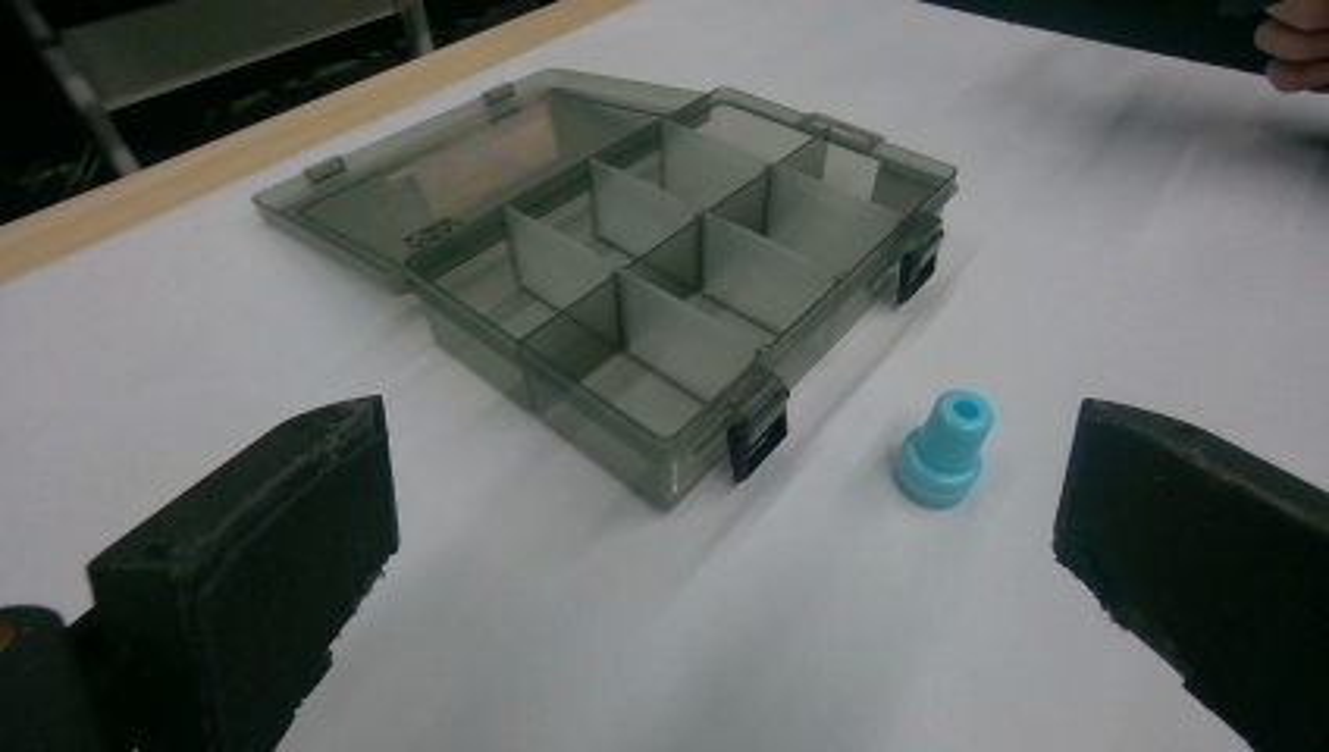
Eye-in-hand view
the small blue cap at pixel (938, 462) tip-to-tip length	41 mm
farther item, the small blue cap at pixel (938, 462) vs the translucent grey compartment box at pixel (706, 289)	the translucent grey compartment box
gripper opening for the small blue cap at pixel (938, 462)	23 mm
